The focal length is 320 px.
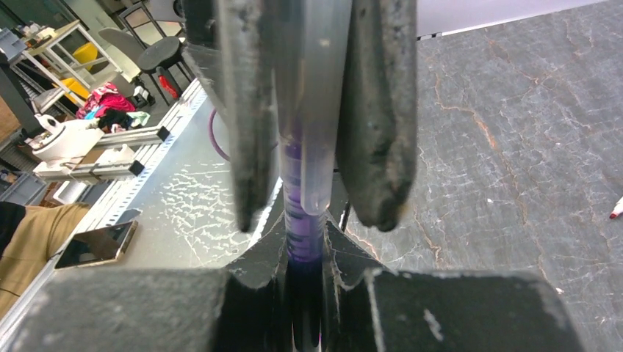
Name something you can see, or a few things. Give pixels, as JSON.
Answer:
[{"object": "dark pen", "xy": [300, 209]}]

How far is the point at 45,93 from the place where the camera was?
3185 millimetres

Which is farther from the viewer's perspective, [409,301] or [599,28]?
[599,28]

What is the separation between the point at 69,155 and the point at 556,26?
41.88 inches

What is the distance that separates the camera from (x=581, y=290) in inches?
10.49

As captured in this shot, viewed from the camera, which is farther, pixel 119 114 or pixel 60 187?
pixel 119 114

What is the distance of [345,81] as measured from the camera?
0.185 feet

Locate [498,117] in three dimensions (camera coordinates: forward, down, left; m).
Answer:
(0.415, -0.078, -0.248)

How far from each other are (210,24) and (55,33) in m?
5.177

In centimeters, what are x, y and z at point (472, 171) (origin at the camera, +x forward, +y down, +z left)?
(37.9, -0.6, -19.5)

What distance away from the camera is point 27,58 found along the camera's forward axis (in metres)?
2.988

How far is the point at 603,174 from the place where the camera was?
1.042ft

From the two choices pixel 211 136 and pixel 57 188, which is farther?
pixel 57 188

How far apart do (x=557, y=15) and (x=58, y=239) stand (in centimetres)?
118.4

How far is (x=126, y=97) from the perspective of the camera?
10.428 ft

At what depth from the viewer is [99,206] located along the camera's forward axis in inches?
26.63

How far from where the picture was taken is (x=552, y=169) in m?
0.343

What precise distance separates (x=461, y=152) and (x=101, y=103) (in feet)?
10.863
